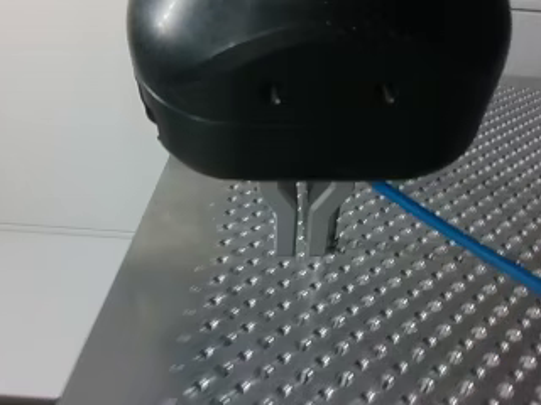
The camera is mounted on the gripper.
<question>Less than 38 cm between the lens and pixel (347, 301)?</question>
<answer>Yes.</answer>
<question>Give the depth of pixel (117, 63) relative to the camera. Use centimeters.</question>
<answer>It's roughly 124 cm from the lens.</answer>
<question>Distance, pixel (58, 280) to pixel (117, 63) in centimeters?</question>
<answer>57 cm</answer>
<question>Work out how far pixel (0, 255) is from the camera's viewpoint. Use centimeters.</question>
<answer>Estimated at 138 cm.</answer>
